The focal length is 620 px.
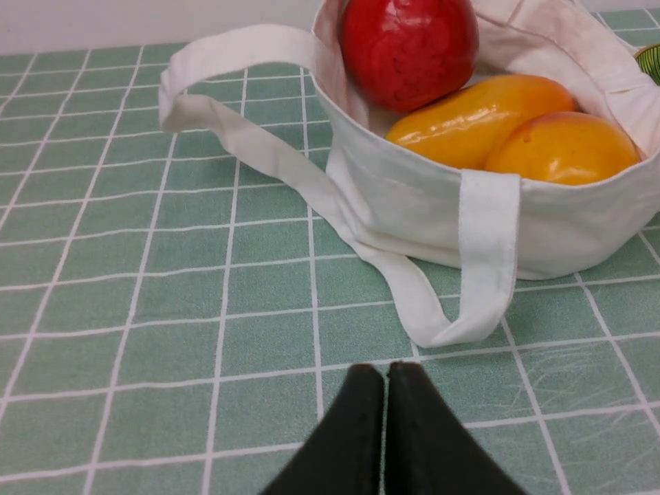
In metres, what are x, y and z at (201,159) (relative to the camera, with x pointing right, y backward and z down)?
(-0.087, -0.430, -0.059)

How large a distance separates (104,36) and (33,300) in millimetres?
325

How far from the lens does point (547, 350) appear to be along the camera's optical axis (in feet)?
0.94

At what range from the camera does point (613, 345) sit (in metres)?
0.29

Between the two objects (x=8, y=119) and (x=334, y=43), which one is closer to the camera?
(x=334, y=43)

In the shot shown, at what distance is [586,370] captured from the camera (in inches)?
10.90

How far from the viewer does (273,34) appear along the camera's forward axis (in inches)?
12.16

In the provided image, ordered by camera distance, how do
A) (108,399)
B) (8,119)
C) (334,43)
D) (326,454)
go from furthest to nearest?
(8,119), (334,43), (108,399), (326,454)

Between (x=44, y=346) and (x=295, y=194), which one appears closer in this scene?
(x=44, y=346)

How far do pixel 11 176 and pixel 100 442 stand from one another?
0.767 feet

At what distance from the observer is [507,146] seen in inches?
12.06

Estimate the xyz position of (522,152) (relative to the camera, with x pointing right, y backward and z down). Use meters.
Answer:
(0.092, -0.293, -0.046)

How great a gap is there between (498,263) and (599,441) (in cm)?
8.5

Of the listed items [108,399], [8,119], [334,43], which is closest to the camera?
[108,399]

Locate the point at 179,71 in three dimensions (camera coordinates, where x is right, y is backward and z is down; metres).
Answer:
(-0.076, -0.322, -0.089)

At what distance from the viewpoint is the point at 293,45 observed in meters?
0.31

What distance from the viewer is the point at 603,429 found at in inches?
10.02

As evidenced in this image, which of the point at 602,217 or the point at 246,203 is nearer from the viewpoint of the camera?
the point at 602,217

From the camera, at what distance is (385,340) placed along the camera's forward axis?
0.30 m

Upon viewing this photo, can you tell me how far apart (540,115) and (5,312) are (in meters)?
0.29

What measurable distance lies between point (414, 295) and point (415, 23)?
0.14m

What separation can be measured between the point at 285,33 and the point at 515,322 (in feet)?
0.60

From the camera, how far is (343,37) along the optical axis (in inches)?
13.79
